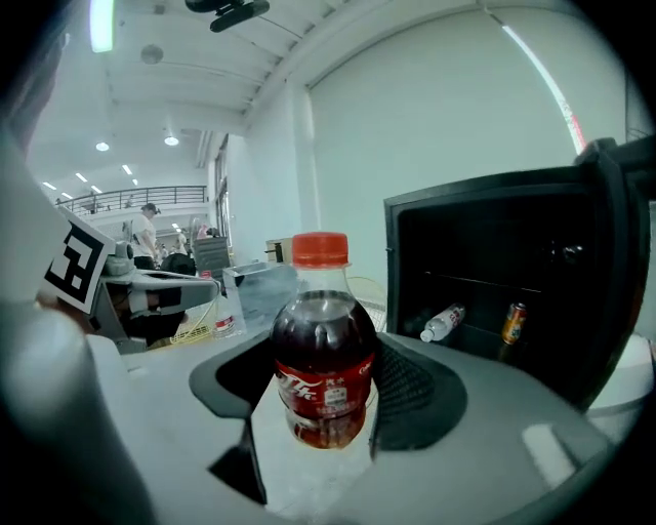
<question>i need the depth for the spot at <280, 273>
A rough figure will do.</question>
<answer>It's about 1.1 meters away.</answer>
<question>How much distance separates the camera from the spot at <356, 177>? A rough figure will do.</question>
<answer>Depth: 1.0 meters.</answer>
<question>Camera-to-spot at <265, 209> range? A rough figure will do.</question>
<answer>I'd estimate 1.6 meters.</answer>
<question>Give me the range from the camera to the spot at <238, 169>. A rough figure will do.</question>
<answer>It's roughly 2.1 meters from the lens.</answer>
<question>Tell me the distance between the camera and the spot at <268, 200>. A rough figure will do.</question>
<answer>I'd estimate 1.5 meters.</answer>
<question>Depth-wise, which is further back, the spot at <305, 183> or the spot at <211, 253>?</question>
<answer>The spot at <211, 253> sits farther back.</answer>
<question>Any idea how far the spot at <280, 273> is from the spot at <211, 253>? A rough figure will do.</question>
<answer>Best guess: 1.5 meters.</answer>
